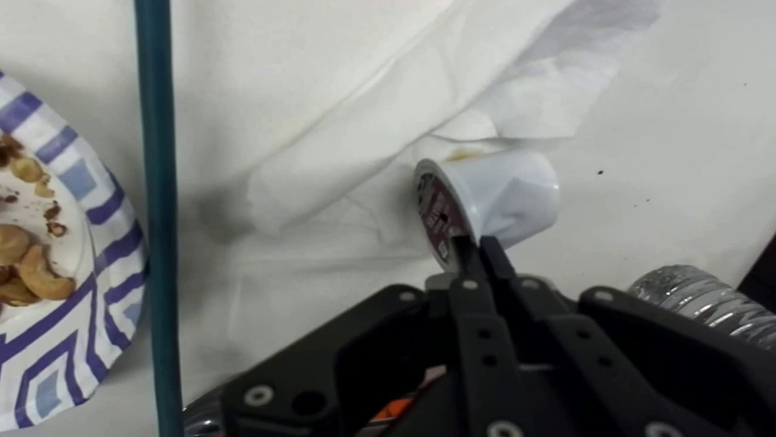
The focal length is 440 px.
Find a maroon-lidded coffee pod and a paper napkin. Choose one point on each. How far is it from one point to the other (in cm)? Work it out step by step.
Maroon-lidded coffee pod: pixel (513, 195), depth ~ 16.5 cm
Paper napkin: pixel (388, 127), depth ~ 14.4 cm
Gap across the image ~ 5.0 cm
Depth gap = 16.5 - 14.4 = 2.1 cm
Distance = sqrt(gap across the image**2 + depth gap**2) = sqrt(5.0**2 + 2.1**2) = 5.4 cm
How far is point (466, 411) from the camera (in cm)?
7.4
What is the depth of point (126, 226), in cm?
13.5
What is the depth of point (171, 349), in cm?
15.7
